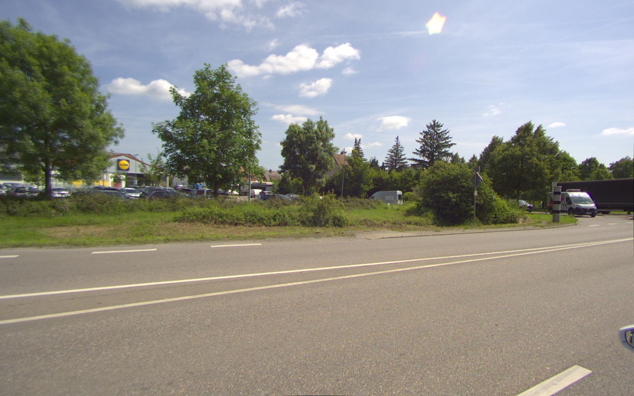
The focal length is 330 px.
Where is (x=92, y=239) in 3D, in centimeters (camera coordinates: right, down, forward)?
(-695, 116, 998)

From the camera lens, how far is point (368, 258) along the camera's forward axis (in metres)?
8.03

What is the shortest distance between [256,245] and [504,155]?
114 feet

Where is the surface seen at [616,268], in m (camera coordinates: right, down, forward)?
(6.73, 1.47, 7.36)

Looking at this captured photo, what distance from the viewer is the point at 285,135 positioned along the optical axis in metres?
29.0

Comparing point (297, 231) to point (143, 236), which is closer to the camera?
point (143, 236)

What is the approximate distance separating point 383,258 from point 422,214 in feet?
55.4

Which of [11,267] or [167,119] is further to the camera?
[167,119]

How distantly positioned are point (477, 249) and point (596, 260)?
8.93 feet

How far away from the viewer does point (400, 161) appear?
243 feet

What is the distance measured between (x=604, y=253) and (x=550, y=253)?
64.7 inches

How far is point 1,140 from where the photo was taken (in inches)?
567

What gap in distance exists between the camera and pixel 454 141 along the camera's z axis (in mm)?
68305

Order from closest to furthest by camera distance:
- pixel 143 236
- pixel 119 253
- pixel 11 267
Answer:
pixel 11 267
pixel 119 253
pixel 143 236

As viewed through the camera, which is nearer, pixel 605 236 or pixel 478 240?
pixel 478 240

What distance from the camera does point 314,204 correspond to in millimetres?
18405

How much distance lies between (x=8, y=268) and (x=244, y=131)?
17.6 metres

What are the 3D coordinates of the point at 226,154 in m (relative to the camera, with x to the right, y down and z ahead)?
(-5.94, -2.80, 20.78)

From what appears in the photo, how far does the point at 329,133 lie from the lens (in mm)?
29295

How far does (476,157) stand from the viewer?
44236mm

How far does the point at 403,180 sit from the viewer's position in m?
50.8

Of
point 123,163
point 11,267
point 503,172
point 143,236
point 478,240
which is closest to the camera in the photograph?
point 11,267

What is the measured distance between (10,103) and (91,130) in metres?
2.66
